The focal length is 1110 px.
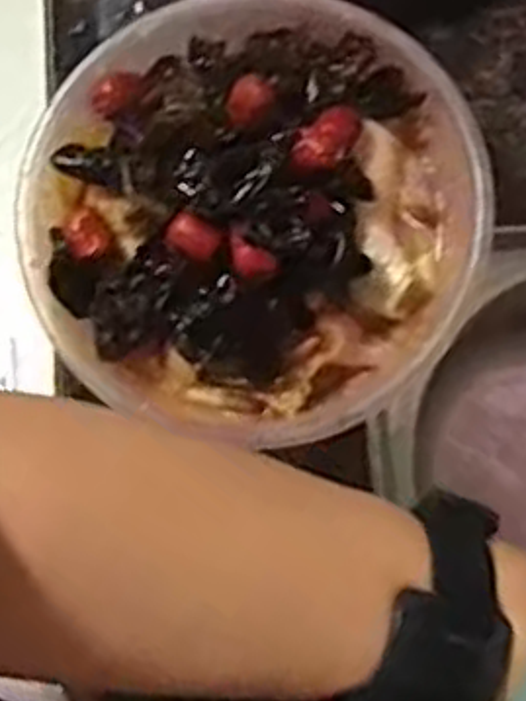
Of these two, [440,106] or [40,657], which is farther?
[440,106]

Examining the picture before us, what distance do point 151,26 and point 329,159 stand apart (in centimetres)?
9.7

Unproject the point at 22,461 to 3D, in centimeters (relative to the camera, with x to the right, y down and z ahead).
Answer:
(-5.9, 2.7, 28.6)

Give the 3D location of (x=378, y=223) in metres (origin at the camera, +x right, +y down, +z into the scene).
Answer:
(0.048, -0.052, 0.455)

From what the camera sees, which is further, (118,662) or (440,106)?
(440,106)

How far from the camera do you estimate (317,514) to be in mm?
313

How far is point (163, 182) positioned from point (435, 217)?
118 mm

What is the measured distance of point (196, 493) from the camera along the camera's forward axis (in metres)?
0.305

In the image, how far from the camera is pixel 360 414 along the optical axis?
0.431 meters

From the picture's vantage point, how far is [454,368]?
656 mm

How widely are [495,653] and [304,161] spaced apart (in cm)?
19.3

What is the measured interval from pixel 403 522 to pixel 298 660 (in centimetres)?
4.6

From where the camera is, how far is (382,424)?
0.521m

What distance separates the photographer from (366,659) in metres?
0.317

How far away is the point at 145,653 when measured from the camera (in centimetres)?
30.1

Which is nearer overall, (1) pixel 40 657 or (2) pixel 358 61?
(1) pixel 40 657

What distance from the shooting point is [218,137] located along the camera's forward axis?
42.7 centimetres

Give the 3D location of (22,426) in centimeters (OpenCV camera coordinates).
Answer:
(-6.1, 1.8, 29.2)

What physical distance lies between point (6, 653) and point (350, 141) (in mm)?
243

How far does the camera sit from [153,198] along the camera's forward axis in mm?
436

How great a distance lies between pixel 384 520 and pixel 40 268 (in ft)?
0.637
